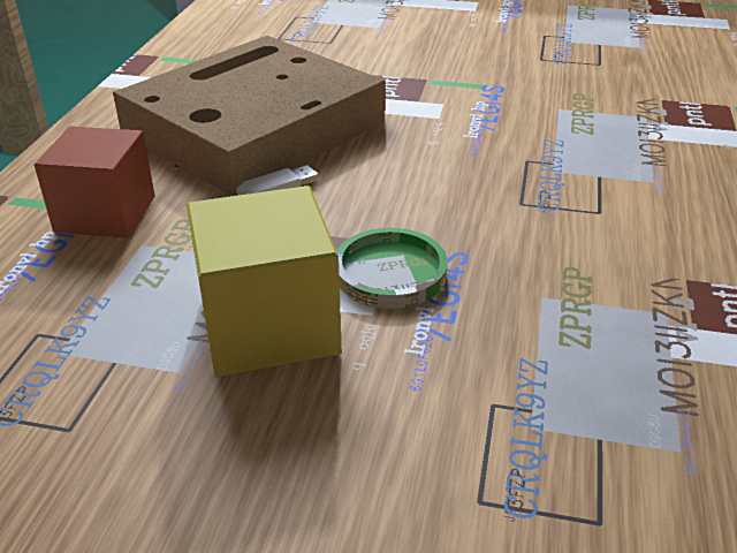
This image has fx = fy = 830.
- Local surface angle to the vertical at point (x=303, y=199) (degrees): 90 degrees
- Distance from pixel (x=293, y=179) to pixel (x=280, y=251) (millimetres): 142 mm
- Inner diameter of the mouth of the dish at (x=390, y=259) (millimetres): 47 mm
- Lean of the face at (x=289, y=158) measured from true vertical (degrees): 0 degrees
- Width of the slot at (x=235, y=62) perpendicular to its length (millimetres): 15 mm
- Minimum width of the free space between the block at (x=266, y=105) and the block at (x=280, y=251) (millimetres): 86 mm
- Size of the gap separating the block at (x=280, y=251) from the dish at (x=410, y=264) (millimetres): 9 mm
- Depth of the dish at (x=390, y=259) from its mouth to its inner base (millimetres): 6 mm
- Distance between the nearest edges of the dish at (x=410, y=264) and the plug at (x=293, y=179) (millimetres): 63 mm
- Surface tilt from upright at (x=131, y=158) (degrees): 0 degrees
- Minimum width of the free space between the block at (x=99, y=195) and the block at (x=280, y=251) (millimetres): 69 mm
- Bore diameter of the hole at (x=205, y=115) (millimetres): 19 mm
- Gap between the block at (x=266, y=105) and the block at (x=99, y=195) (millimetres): 29 mm
